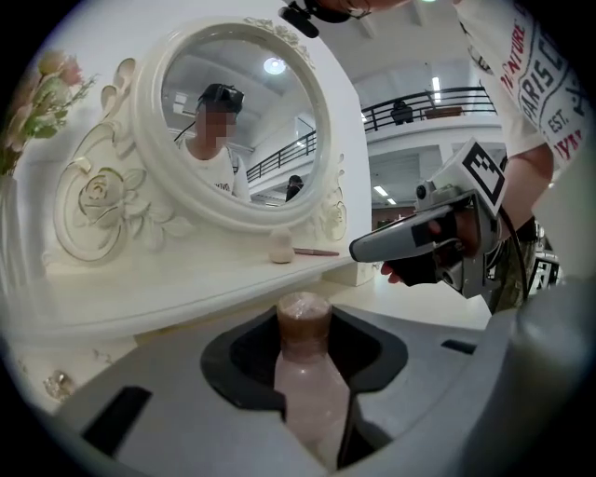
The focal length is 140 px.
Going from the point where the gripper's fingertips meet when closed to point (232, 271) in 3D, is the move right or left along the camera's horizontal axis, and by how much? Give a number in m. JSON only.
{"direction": "left", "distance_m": 0.103}

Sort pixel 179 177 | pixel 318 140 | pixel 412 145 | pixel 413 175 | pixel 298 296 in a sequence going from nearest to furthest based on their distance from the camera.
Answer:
pixel 298 296, pixel 179 177, pixel 318 140, pixel 412 145, pixel 413 175

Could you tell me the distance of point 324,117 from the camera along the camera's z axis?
407 mm

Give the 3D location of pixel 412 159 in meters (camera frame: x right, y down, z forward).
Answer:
(2.473, -1.710, 2.357)

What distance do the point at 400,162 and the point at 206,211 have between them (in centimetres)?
387.5

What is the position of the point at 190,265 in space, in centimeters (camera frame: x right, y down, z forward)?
(-16.2, 4.1, 17.7)

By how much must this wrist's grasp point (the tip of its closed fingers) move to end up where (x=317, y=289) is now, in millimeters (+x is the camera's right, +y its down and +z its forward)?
(37, 76, 229)

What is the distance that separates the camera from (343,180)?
1.602 ft

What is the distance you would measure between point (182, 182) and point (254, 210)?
12.0cm

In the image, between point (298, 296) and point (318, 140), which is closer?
point (298, 296)

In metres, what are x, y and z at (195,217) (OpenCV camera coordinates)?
(-0.152, -0.029, 0.177)

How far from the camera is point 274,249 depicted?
0.705 feet

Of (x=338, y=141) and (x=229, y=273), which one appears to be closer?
(x=229, y=273)

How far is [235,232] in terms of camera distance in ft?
0.734

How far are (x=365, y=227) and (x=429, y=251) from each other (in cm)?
72.1

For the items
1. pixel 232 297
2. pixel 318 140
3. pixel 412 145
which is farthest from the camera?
pixel 412 145

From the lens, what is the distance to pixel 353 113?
658 millimetres

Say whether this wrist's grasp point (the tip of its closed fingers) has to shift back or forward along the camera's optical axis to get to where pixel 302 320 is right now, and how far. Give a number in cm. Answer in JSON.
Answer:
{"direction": "back", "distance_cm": 3.7}

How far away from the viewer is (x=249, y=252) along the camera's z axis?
247mm

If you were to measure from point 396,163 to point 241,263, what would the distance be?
387.1 centimetres

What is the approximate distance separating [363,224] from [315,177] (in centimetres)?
45.9

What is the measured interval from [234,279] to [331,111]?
0.622 metres

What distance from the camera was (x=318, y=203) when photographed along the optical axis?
14.47 inches

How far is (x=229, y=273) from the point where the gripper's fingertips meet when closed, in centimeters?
12.5

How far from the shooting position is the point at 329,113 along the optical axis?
400 millimetres

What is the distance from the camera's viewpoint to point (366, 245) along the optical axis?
13.4 centimetres
